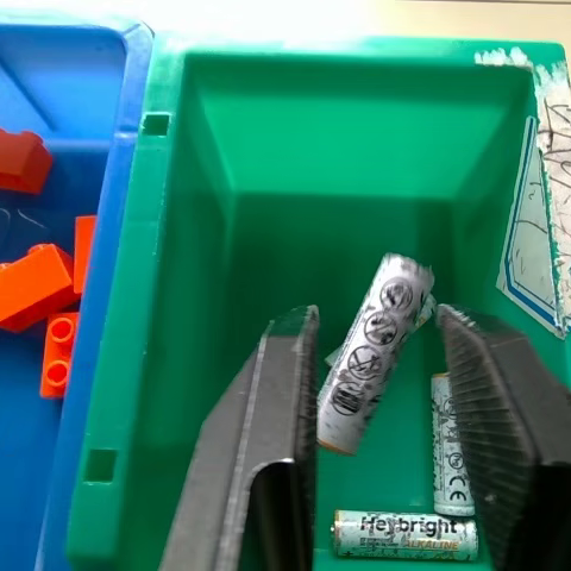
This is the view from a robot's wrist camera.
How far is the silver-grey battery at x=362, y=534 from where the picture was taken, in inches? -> 5.8 in.
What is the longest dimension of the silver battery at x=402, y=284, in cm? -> 5.6 cm.
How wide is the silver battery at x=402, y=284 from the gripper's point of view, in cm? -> 1.5 cm.
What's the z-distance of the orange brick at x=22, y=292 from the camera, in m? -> 0.179 m.
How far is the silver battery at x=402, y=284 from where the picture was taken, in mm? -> 127 mm.
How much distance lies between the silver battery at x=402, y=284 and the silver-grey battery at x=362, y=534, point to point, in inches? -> 3.2 in.
